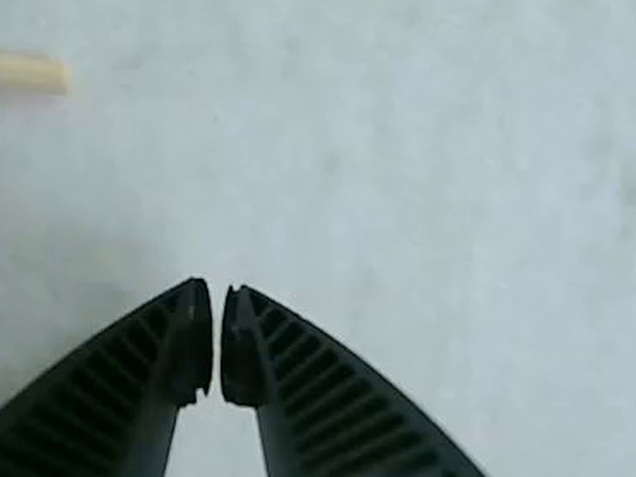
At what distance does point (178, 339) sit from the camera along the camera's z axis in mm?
118

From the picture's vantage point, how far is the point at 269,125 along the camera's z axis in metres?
0.19

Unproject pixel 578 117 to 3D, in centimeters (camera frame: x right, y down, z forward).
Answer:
(7.5, -3.5, 23.1)

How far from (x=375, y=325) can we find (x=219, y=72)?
7.8 cm

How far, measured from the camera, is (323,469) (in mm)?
91

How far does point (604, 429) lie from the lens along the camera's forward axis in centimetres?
25.0

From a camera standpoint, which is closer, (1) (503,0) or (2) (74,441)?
(2) (74,441)

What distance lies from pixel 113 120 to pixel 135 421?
0.09m

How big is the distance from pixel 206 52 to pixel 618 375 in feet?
0.53

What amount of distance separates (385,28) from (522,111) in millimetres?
49

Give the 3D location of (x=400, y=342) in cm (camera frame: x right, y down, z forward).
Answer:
(2.2, 2.8, 21.3)

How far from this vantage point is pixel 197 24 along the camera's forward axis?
0.588ft

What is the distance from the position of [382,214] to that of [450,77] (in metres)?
0.04

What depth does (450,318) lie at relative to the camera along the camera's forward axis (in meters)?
0.22

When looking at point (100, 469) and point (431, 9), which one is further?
point (431, 9)

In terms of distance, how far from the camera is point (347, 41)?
0.648ft

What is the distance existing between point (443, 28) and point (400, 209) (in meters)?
0.05

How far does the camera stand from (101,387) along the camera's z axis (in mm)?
101

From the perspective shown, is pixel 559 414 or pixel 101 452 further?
pixel 559 414

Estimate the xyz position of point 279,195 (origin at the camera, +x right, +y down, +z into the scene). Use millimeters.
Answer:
(-10, -11, 193)

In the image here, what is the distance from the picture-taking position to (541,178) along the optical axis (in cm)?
22.8
